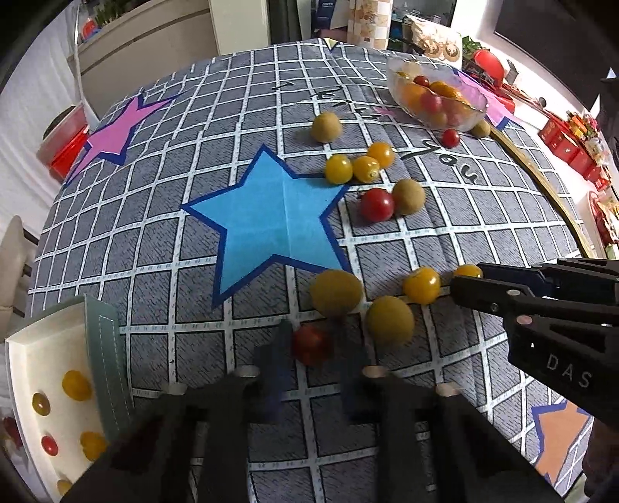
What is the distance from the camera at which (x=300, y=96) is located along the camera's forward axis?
219mm

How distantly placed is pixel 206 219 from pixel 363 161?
11.9 centimetres

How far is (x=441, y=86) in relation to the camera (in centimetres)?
17.0

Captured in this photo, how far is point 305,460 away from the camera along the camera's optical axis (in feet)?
0.318

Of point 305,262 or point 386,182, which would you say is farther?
point 386,182

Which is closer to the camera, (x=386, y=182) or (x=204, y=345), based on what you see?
(x=204, y=345)

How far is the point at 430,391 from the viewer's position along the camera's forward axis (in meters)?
0.067

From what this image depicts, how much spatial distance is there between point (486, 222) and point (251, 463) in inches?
9.35

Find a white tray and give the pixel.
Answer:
(23,372)

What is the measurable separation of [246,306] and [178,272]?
54mm

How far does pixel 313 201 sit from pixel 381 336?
0.321 ft

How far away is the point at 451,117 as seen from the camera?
0.172 m

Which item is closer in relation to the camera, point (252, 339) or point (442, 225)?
point (252, 339)

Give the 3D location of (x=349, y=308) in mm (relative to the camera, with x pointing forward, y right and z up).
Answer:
(118, 19, -23)

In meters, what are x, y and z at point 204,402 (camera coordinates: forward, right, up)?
(0.063, -0.035, -0.046)

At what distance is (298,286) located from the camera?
137 mm

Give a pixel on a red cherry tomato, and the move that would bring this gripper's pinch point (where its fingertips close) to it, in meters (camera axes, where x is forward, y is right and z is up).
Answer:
(312, 343), offset (-0.021, 0.000, -0.003)

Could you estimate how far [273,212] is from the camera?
0.513ft

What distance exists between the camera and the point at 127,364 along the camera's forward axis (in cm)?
11.3
